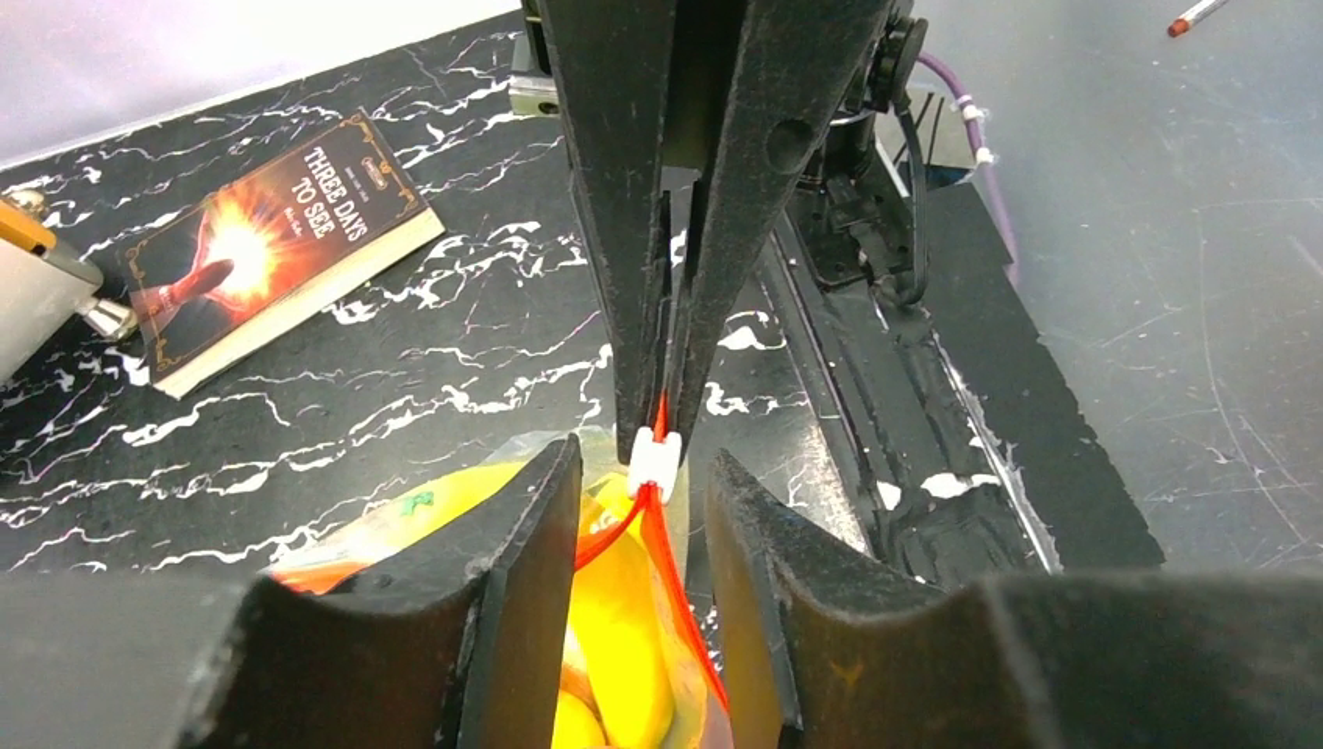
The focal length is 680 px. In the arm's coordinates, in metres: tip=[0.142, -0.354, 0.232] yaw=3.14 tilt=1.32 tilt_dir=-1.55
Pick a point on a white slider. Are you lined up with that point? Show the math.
White slider: at (654, 456)
Going straight down, the gripper lands at: (640, 465)
Offset right in the picture ≈ 0.004 m
Offset up in the picture ≈ -0.001 m
Picture right, in the arm's axes = (cos(yaw), sin(yaw)) = (cos(3.14), sin(3.14)) = (-1.000, 0.002)
Picture up, in the arm's axes = (-sin(yaw), cos(yaw)) = (-0.002, -1.000)
Move = offset right × picture right + offset up × picture up = 0.004 × (-1.000, 0.002) + (-0.001) × (-0.002, -1.000) = (-0.004, 0.001) m
Goal = tip + move = (0.142, -0.354) + (-0.004, 0.001) = (0.138, -0.353) m
Length of the move = √((-0.004)² + 0.001²) = 0.004 m
Lined up (within 0.02 m)? 0.004 < 0.02, so yes
